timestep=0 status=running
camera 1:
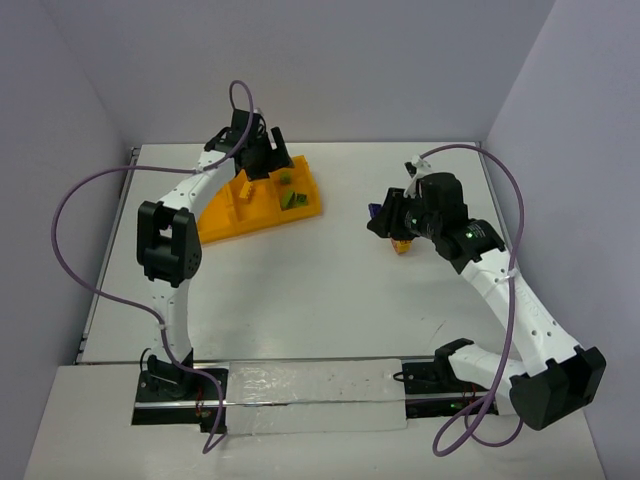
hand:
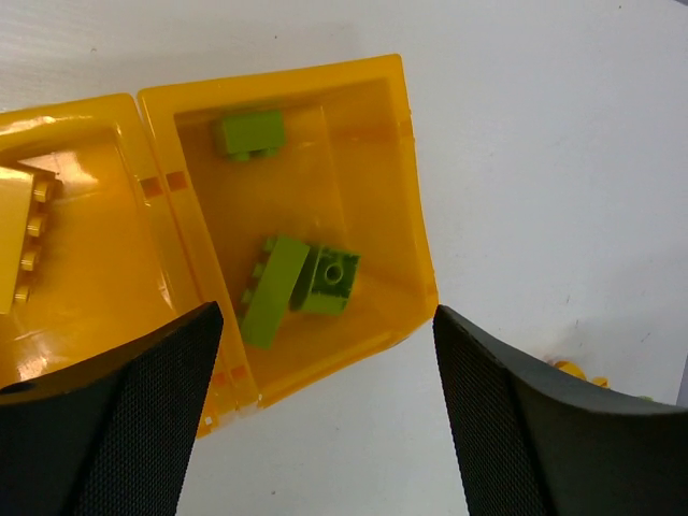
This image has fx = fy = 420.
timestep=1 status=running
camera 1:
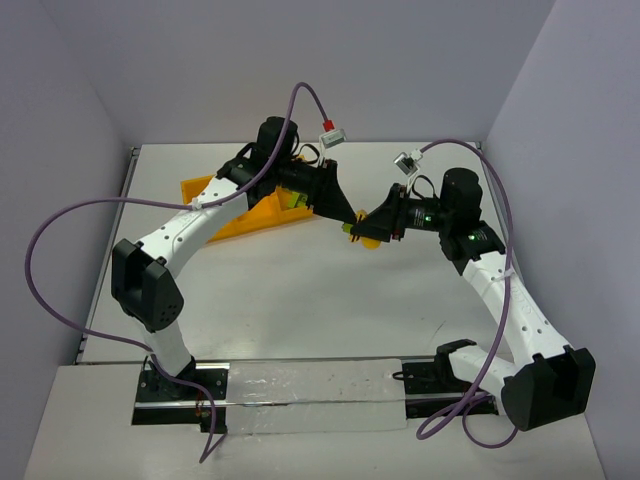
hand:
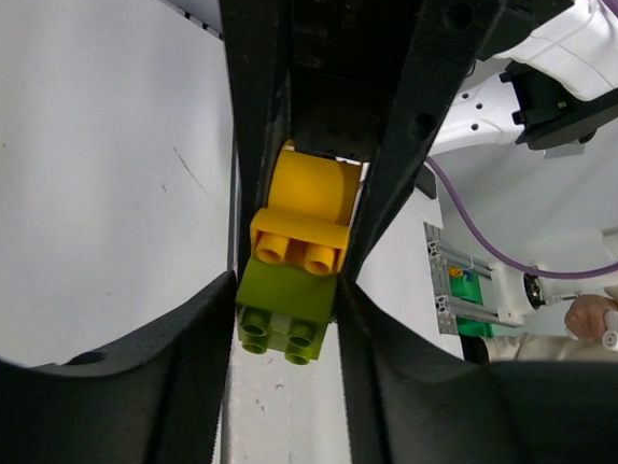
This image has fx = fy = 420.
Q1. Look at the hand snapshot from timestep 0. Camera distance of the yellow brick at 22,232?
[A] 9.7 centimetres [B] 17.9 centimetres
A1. [B] 17.9 centimetres

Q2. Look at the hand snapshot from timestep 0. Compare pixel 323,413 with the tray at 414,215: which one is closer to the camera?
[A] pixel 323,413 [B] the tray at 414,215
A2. [B] the tray at 414,215

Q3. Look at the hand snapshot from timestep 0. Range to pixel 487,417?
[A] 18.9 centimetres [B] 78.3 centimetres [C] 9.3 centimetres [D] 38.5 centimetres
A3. [C] 9.3 centimetres

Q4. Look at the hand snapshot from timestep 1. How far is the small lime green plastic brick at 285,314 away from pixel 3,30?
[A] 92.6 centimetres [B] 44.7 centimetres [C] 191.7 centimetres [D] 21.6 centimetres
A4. [B] 44.7 centimetres

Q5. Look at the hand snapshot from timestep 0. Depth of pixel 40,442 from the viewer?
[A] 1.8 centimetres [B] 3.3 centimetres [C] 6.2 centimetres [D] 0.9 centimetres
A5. [C] 6.2 centimetres

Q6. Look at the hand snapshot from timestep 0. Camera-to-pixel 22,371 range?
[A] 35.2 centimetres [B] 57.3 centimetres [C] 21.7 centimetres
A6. [C] 21.7 centimetres

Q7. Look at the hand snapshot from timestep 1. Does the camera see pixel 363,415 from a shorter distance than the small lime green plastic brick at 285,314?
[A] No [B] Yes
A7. [B] Yes

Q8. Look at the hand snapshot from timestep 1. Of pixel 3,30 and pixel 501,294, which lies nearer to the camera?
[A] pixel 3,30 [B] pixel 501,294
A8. [A] pixel 3,30

